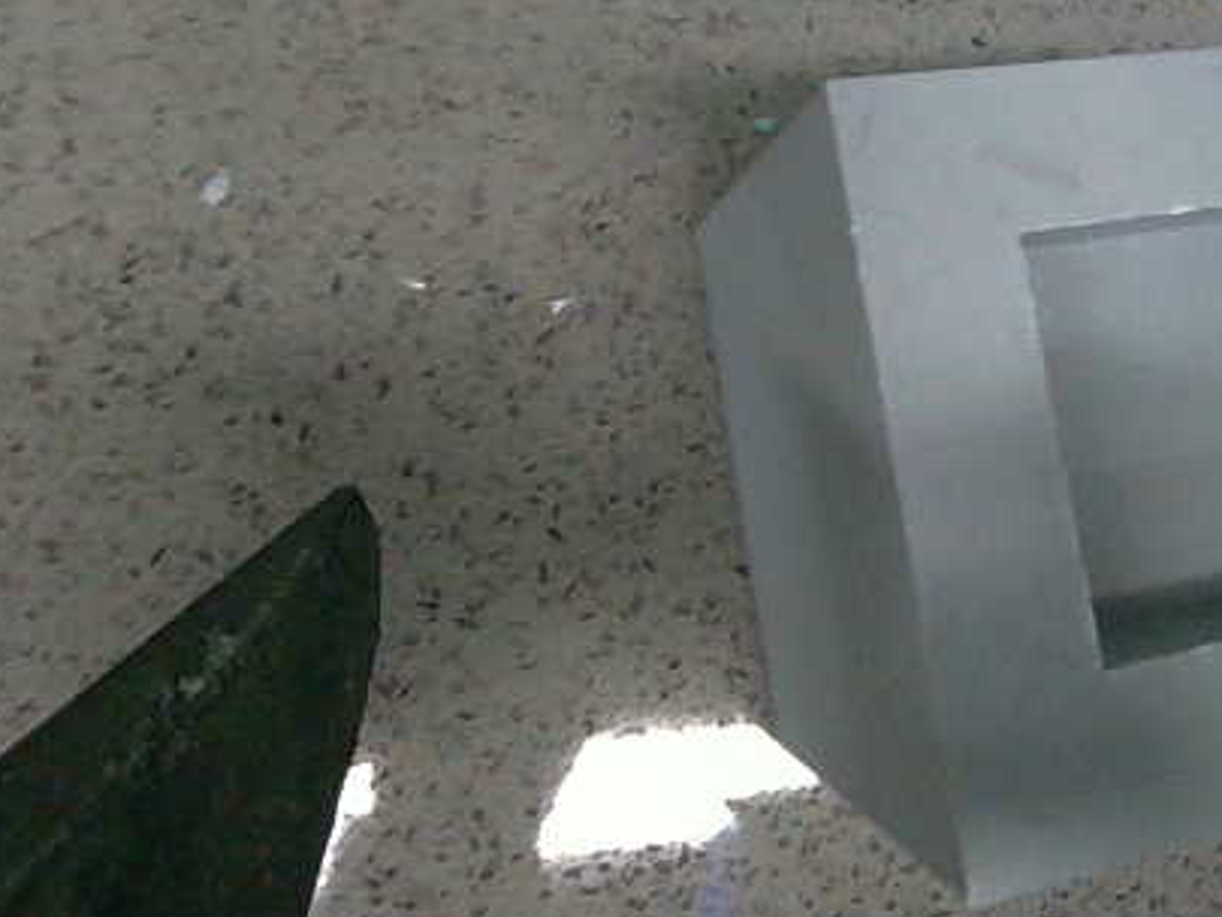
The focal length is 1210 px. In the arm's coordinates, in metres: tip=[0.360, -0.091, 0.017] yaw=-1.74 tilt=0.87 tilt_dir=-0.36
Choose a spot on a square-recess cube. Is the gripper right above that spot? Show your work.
Square-recess cube: pixel (1093, 345)
Where the gripper would land: (657, 605)
Offset right in the picture: about 0.043 m
Offset up in the picture: about 0.029 m
Picture right, in the arm's axes = (cos(yaw), sin(yaw)) = (cos(-1.74), sin(-1.74)) = (-0.168, -0.986)
Picture up, in the arm's axes = (-sin(yaw), cos(yaw)) = (0.986, -0.168)
Move = offset right * picture right + offset up * picture up = 0.043 * (-0.168, -0.986) + 0.029 * (0.986, -0.168) = (0.021, -0.047) m
Goal = tip + move = (0.360, -0.091) + (0.021, -0.047) = (0.381, -0.138) m
Distance to move = sqrt(0.021^2 + (-0.047)^2) = 0.051 m
Lined up (within 0.02 m)? 0.051 >= 0.02, so no
